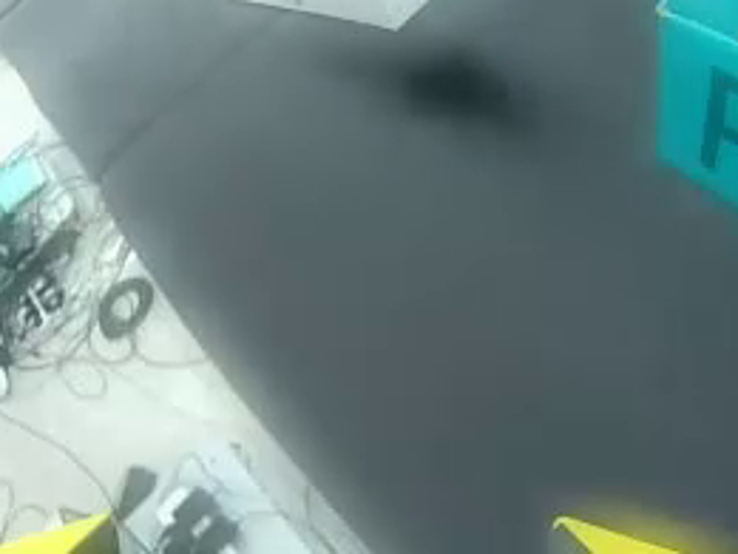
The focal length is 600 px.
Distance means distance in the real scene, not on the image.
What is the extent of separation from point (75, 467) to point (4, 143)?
6.762ft

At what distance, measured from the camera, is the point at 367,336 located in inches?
19.09

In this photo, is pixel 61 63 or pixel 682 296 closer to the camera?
pixel 682 296

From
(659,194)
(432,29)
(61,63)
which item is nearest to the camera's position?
(659,194)

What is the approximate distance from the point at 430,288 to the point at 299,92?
32.3 cm

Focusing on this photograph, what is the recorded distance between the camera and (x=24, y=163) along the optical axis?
2.09 meters

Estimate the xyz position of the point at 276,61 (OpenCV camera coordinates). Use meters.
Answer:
(-0.117, -0.279, 0.732)

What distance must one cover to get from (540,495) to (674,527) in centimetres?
9.8

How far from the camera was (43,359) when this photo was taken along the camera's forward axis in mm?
1702

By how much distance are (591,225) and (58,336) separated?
173.5 cm

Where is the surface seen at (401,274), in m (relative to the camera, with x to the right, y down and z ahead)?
(0.027, -0.003, 0.506)

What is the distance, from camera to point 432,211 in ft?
1.73

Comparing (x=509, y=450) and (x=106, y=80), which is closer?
(x=509, y=450)

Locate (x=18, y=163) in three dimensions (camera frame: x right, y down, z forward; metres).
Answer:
(-1.403, -0.477, 2.091)

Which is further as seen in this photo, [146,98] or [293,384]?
[146,98]

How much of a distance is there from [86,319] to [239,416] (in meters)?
0.70

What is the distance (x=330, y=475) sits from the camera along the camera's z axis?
0.43 m

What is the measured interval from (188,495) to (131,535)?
185 millimetres

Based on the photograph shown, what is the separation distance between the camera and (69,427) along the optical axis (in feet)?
5.01

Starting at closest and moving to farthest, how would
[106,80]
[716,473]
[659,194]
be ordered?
[716,473] → [659,194] → [106,80]

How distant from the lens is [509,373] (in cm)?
43.1

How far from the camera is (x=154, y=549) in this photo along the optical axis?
1104mm

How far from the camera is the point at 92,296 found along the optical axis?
175.9 centimetres
